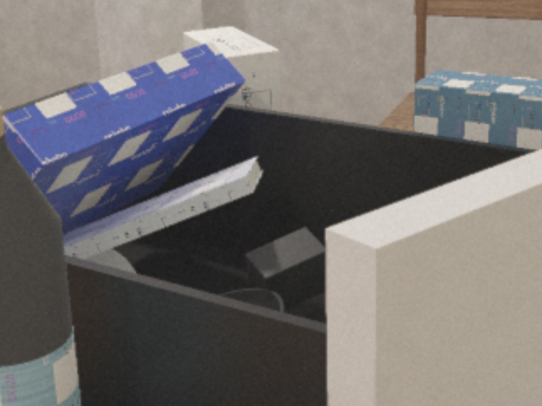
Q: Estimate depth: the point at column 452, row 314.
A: 0.336 metres.
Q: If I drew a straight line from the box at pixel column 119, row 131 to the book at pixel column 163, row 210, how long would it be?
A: 0.080 metres.
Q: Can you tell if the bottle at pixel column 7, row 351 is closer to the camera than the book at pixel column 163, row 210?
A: Yep.
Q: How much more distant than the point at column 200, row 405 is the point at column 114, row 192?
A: 0.340 metres.
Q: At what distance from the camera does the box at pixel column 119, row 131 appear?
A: 0.972 metres.
